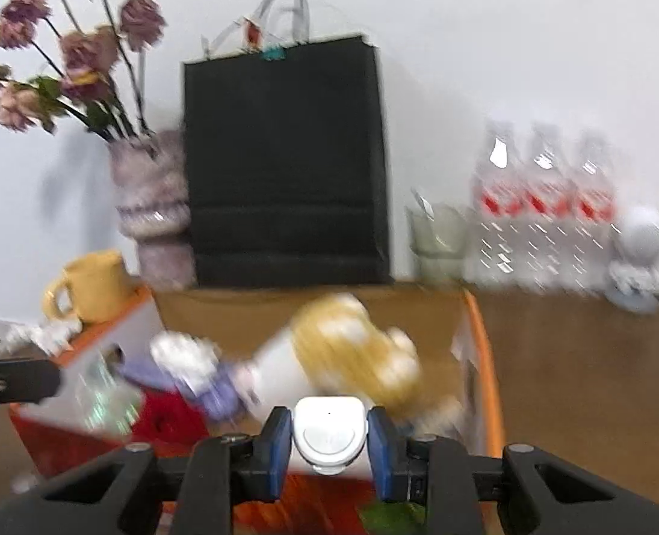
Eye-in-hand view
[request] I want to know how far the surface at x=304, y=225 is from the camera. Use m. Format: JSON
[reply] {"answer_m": 0.546}
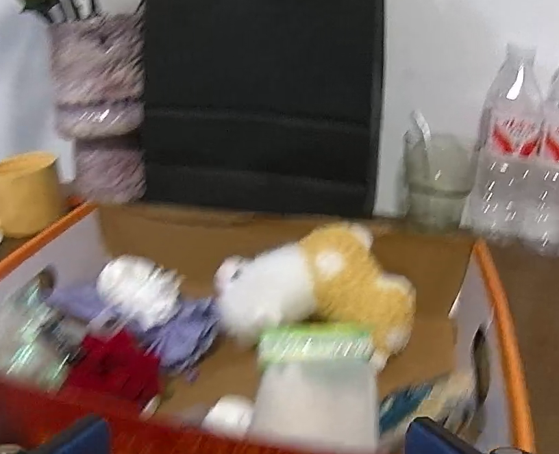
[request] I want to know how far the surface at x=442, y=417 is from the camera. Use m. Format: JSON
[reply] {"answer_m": 0.234}
